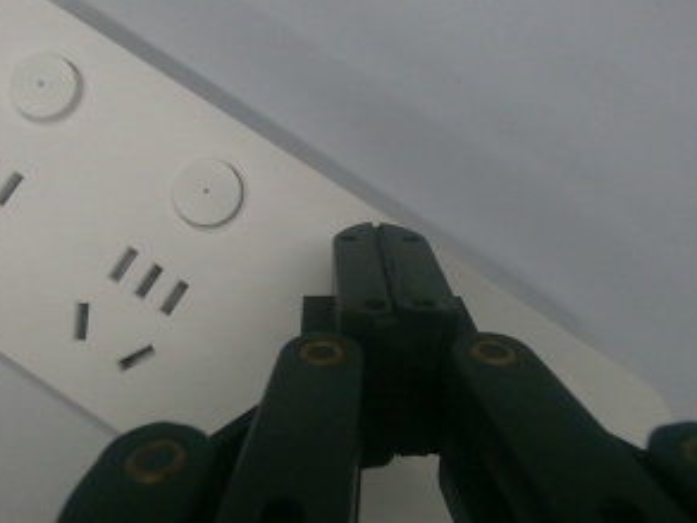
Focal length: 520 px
If the white power strip and the round button at (206, 187) were both pushed leftward across the camera's view, which of the round button at (206, 187) or the white power strip would be in the lead? Answer in JSON.
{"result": "the white power strip"}
If a cover slid in from the right edge of the image, would the round button at (206, 187) be hidden before or after the white power strip? Answer in JSON.
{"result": "before"}
